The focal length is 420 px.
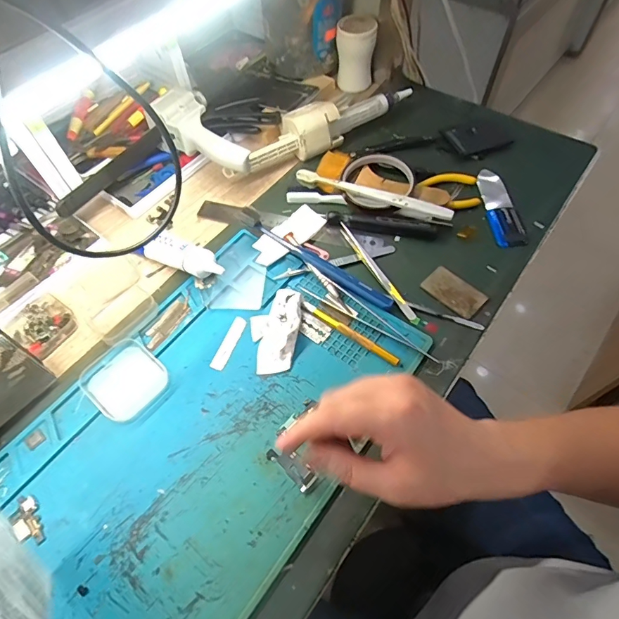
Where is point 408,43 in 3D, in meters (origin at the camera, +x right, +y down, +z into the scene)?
(0.129, -0.349, 0.550)

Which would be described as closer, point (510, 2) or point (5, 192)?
point (5, 192)

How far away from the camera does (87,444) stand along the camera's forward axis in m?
0.368

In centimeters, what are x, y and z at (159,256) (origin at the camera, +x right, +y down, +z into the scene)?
(-16.4, -5.8, 45.9)

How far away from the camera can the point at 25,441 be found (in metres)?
0.370

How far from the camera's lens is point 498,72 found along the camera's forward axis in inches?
49.29

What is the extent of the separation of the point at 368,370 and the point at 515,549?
335 mm

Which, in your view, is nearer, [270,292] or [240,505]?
[240,505]

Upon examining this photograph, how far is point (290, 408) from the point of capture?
0.377 meters

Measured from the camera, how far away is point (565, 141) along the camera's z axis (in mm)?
544

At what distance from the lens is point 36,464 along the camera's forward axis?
14.18 inches

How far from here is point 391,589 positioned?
505 millimetres

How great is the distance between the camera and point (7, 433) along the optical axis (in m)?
0.378

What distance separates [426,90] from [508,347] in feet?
3.495

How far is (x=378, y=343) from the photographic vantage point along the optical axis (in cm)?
40.6

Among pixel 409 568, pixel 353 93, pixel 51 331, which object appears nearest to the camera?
pixel 51 331

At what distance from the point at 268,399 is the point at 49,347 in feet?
0.764

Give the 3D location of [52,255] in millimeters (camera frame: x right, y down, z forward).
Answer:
(-294, -61, 480)

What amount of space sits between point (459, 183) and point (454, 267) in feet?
0.422

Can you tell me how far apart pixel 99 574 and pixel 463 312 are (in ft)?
1.252

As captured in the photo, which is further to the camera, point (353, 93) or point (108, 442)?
point (353, 93)

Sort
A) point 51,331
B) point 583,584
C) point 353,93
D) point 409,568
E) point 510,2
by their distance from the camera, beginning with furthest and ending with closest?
1. point 510,2
2. point 353,93
3. point 409,568
4. point 51,331
5. point 583,584

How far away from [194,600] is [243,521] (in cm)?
6.1
